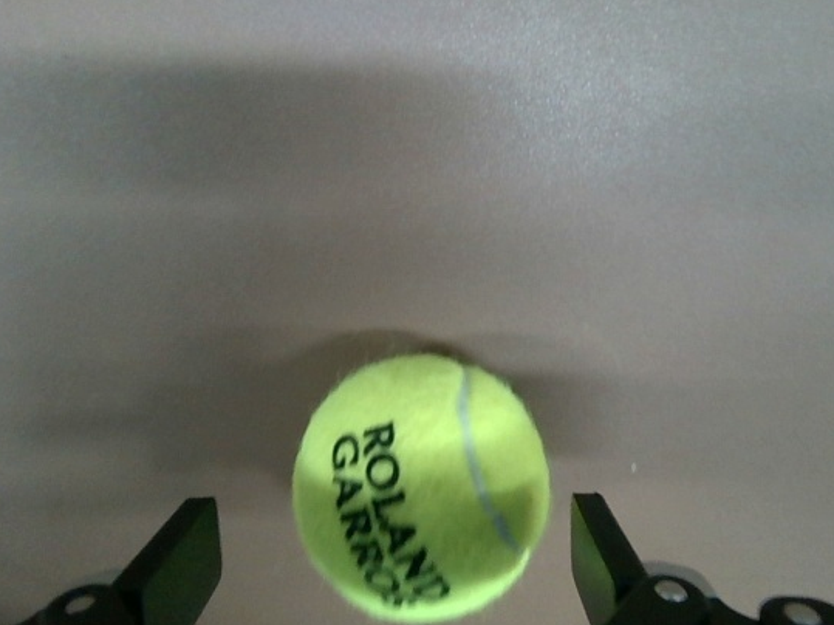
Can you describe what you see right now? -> A yellow-green tennis ball with black lettering sits on a plain greyish surface between two dark gripper fingers.
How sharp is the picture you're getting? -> Slightly soft and grainy
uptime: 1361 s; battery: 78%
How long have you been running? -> I have been running for 1361 seconds.
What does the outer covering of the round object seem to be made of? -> Fuzzy felt
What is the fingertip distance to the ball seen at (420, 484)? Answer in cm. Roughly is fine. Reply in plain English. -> From the fingertips, the distance to the ball seen at (420, 484) comes to 4 centimeters.
